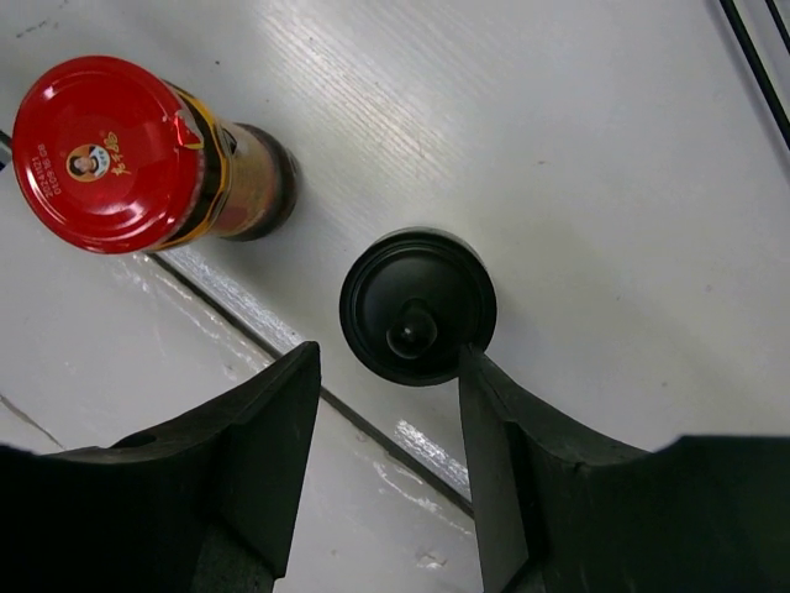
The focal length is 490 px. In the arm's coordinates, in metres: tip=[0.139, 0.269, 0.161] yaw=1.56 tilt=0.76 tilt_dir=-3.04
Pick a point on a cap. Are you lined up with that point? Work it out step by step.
Cap: pixel (417, 297)
Where the gripper would land if it went straight down: (390, 350)
Offset right in the picture ≈ 0.006 m
Offset up in the picture ≈ 0.014 m
Picture right, in the arm's axes = (cos(yaw), sin(yaw)) = (cos(1.56), sin(1.56)) = (0.011, 1.000)
Picture up, in the arm's axes = (-sin(yaw), cos(yaw)) = (-1.000, 0.011)
Move = offset right × picture right + offset up × picture up = 0.006 × (0.011, 1.000) + 0.014 × (-1.000, 0.011) = (-0.014, 0.006) m
Goal = tip + move = (0.139, 0.269) + (-0.014, 0.006) = (0.125, 0.275) m
Distance to move = √((-0.014)² + 0.006²) = 0.015 m
Lined up (within 0.02 m)? 0.015 < 0.02, so yes
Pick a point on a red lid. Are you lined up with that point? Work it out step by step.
Red lid: pixel (108, 163)
Where the gripper would land if it went straight down: (390, 350)
Offset right in the picture ≈ -0.097 m
Offset up in the picture ≈ 0.060 m
Picture right, in the arm's axes = (cos(yaw), sin(yaw)) = (cos(1.56), sin(1.56)) = (0.011, 1.000)
Picture up, in the arm's axes = (-sin(yaw), cos(yaw)) = (-1.000, 0.011)
Move = offset right × picture right + offset up × picture up = -0.097 × (0.011, 1.000) + 0.060 × (-1.000, 0.011) = (-0.061, -0.096) m
Goal = tip + move = (0.139, 0.269) + (-0.061, -0.096) = (0.078, 0.173) m
Distance to move = √((-0.061)² + (-0.096)²) = 0.114 m
Lined up (within 0.02 m)? 0.114 ≥ 0.02, so no
